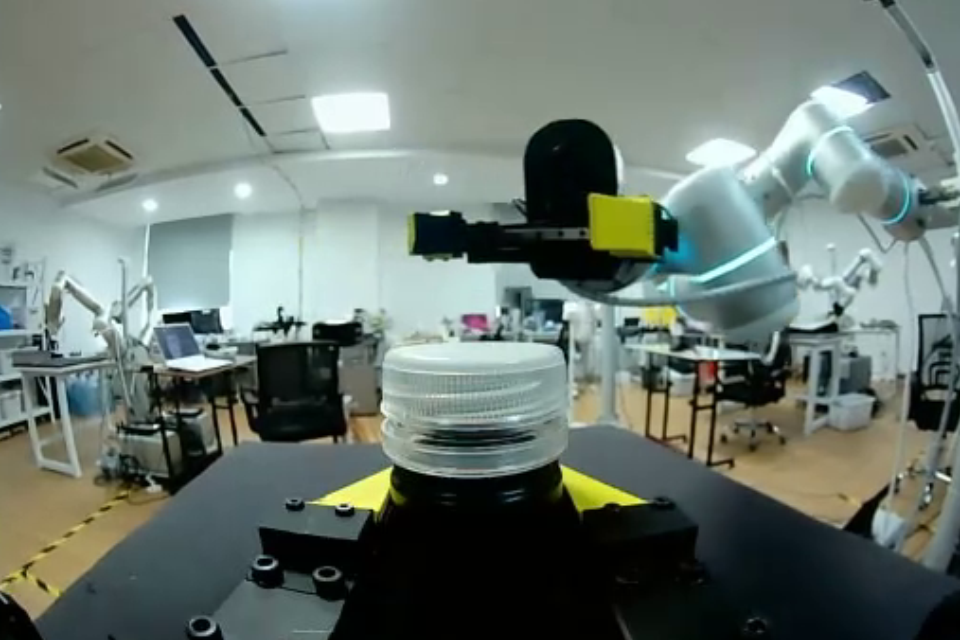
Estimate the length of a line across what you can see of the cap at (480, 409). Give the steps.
Actual size ≈ 4.5 cm
Endpoints: (381, 409), (568, 409)
Size in the image = 568 − 381 = 187 px
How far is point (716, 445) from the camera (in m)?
2.98
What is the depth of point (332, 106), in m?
2.46
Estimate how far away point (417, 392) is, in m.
0.09
